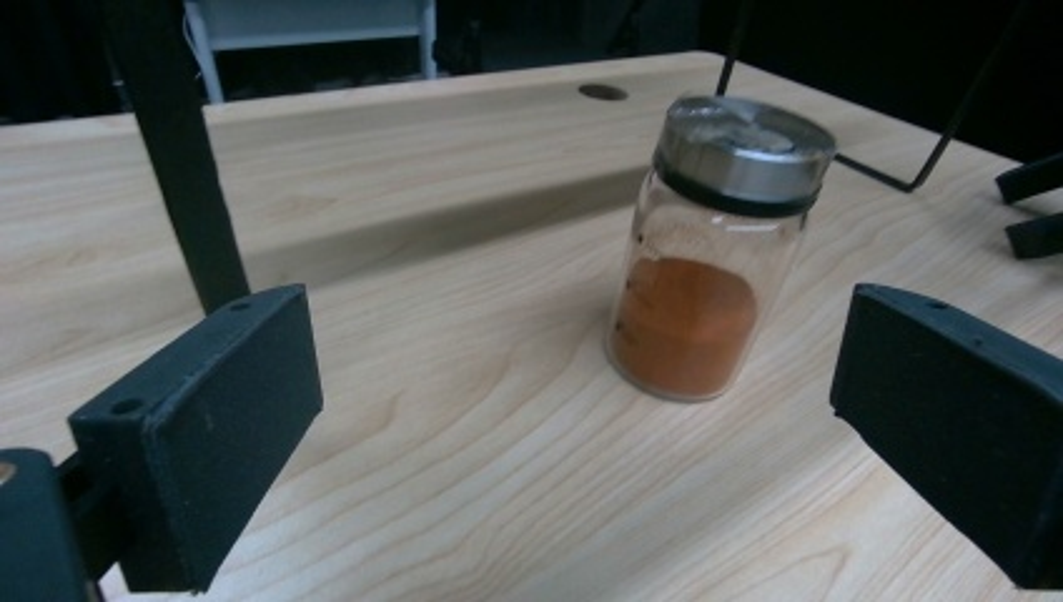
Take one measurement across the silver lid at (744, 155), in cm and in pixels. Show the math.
Physical size ≈ 6.2 cm
Endpoints: (662, 130), (820, 179)
Size in the image = sqrt((820 - 662)^2 + (179 - 130)^2) = 165 px
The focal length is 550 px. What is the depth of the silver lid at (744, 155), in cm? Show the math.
Distance from the camera = focal length * physical size / size in the image = 550 * 6.2 / 165 = 20.7 cm
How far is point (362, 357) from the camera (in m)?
0.268
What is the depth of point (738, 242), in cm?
21.3
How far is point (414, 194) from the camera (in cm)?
40.1
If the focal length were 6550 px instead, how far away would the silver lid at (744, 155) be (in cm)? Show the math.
Distance from the camera = focal length * physical size / size in the image = 6550 * 6.2 / 165 = 246.1 cm
